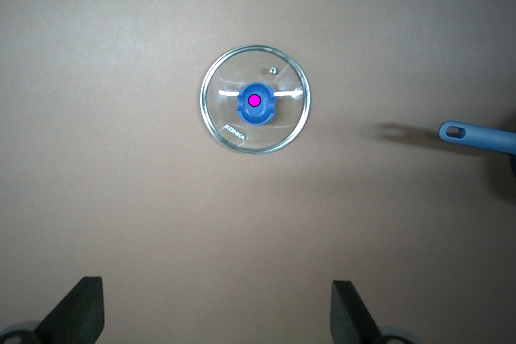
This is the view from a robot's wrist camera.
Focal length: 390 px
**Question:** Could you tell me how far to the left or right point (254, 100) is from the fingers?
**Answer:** Right: 1.1 inches

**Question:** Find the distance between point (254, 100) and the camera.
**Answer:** 22.1 inches

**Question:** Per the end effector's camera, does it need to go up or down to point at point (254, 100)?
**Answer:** Up

